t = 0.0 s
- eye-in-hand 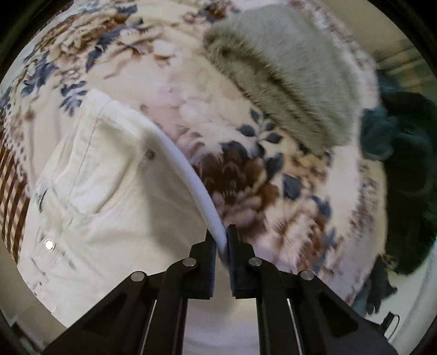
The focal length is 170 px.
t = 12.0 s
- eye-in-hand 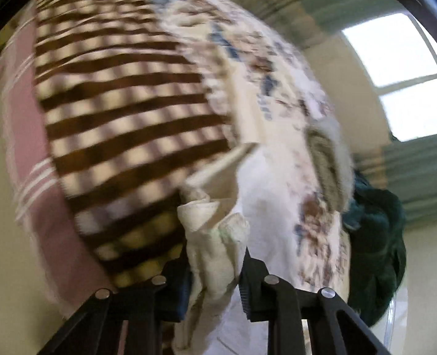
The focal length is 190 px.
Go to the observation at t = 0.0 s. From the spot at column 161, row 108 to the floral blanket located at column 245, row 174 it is 15.7 cm.
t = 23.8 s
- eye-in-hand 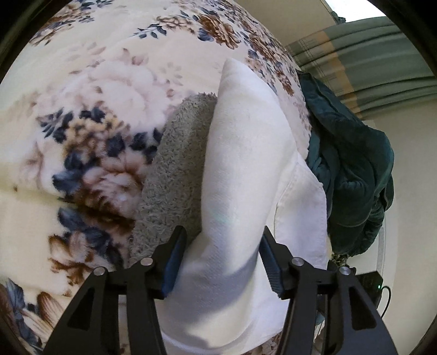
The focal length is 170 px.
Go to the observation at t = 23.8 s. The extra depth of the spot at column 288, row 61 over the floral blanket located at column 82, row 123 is 49.8 cm.
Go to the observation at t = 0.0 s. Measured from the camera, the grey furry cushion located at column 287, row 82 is 20.4 cm away.
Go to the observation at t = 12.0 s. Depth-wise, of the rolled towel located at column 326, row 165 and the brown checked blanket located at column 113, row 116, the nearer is the brown checked blanket.
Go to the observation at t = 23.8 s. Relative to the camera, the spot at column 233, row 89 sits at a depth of 11.5 cm.
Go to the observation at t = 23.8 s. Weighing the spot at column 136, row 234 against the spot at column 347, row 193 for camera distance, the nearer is the spot at column 136, row 234.
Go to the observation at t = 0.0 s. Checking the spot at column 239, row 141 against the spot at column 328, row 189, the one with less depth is the spot at column 239, row 141.
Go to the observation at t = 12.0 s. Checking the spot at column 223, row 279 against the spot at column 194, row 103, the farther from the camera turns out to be the spot at column 194, row 103.
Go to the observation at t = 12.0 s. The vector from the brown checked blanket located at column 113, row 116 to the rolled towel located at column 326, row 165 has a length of 54.2 cm.
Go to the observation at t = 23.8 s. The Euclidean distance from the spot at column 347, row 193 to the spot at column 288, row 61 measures 68.1 cm.
